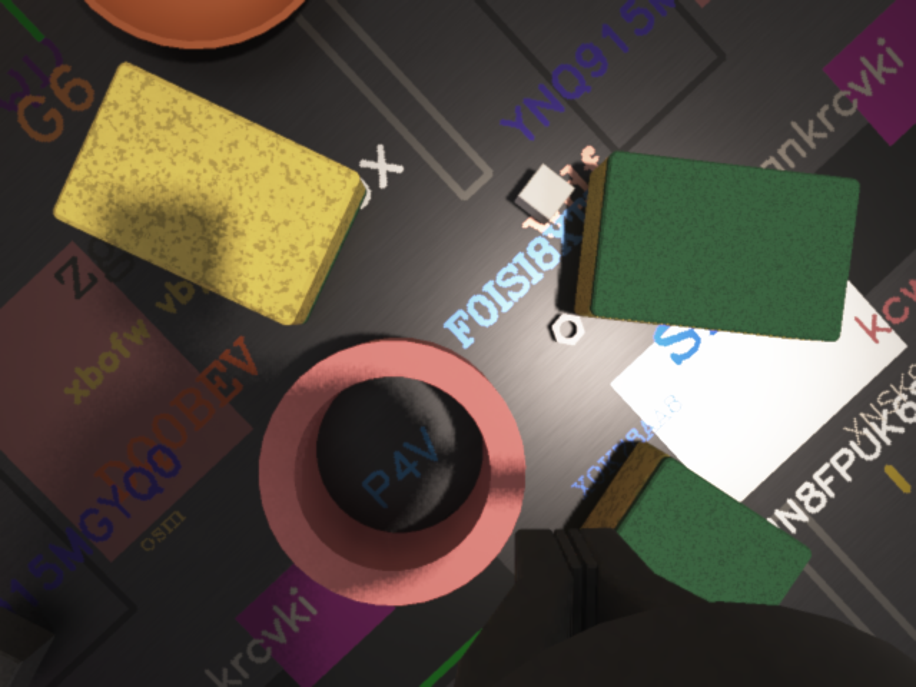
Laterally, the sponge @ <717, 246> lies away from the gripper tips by 3in to the right.
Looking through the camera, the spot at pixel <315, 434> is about 12in away.
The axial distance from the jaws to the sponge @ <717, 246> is 5in.
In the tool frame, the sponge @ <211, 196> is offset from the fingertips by 5in to the left, 4in up and 5in forward.
